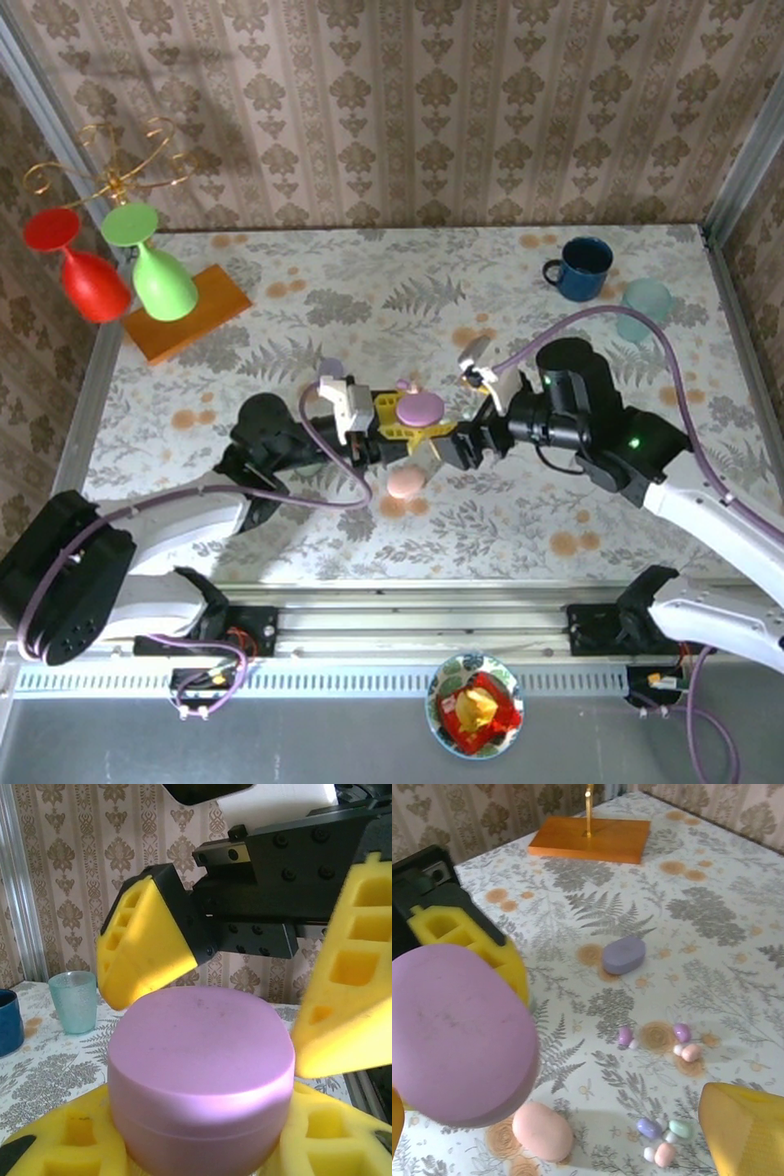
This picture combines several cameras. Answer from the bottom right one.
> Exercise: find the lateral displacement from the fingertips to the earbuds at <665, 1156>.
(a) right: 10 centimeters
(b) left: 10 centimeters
a
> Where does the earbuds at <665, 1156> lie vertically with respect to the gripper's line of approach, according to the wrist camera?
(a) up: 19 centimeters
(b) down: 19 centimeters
b
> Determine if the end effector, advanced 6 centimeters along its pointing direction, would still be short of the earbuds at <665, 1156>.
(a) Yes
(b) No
a
